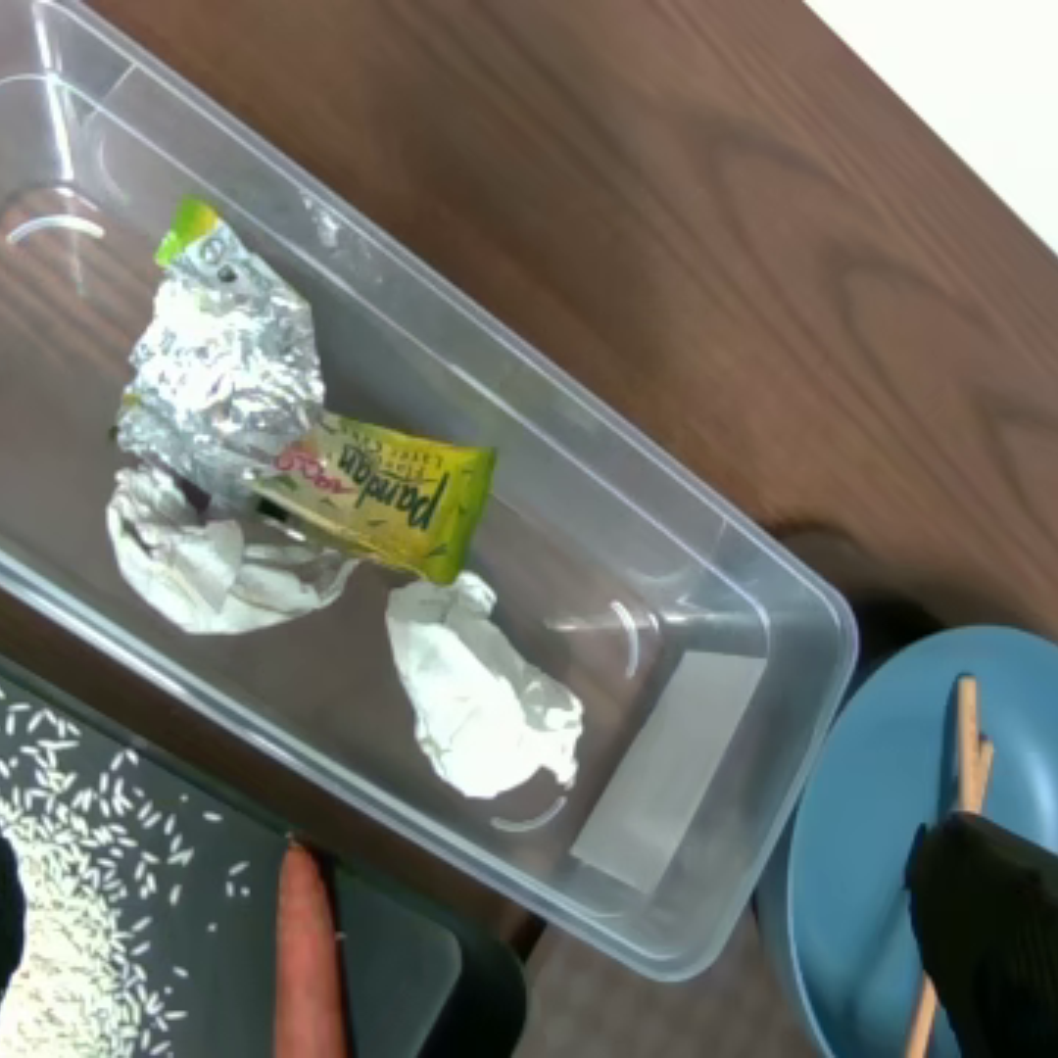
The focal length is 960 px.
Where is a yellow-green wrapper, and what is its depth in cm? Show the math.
Position in the image: (389, 489)
Edge pixels: (286, 453), (477, 521)
Apparent size = sqrt((477 - 286)^2 + (521 - 453)^2) = 203 px
Physical size ≈ 6.7 cm
Depth = focal length * physical size / apparent size = 960 * 6.7 / 203 = 31.7 cm
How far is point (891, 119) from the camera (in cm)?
46.8
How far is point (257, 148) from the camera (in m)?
0.260
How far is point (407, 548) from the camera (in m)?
0.310
